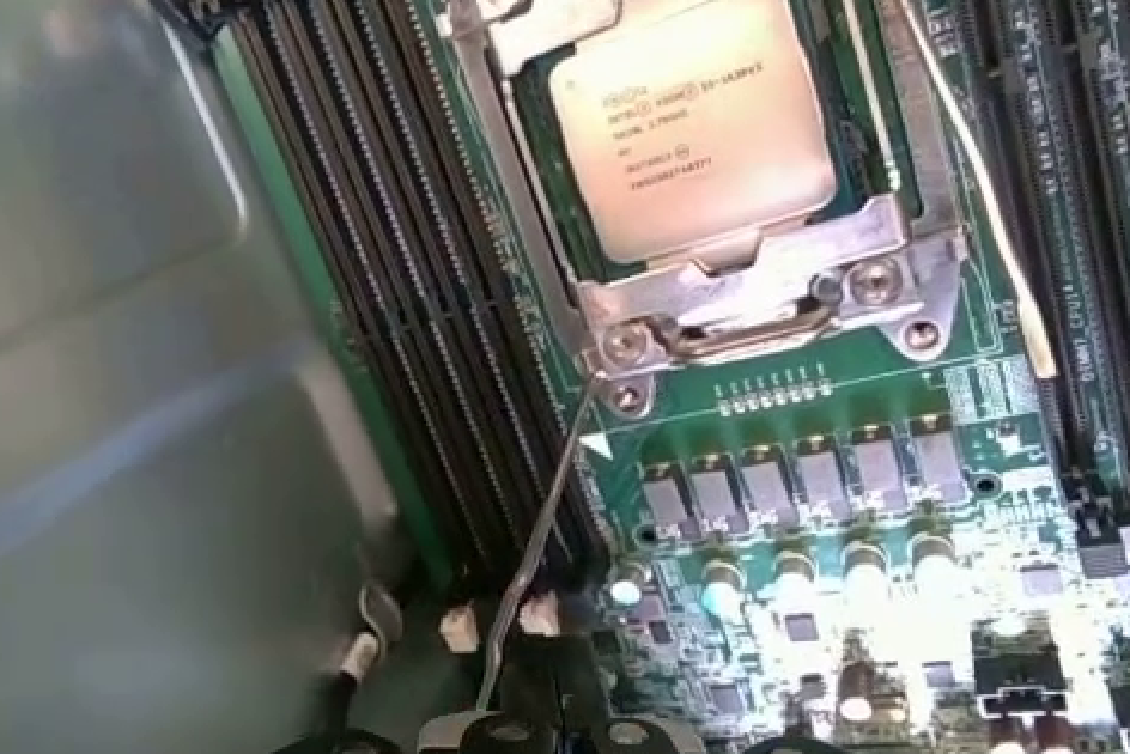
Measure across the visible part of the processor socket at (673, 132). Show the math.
Physical span ≈ 4.3 cm
Edge pixels: (572, 162), (816, 92)
Apparent span = √((816 - 572)² + (162 - 92)²) = 254 px
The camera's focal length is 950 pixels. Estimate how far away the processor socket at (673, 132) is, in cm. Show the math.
Depth = focal length × physical span / apparent span = 950 × 4.3 / 254 = 16.1 cm
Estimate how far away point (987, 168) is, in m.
0.154
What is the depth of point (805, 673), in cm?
20.6
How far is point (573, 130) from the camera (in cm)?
17.1
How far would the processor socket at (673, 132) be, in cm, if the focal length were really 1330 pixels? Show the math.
Depth = focal length × physical span / apparent span = 1330 × 4.3 / 254 = 22.5 cm
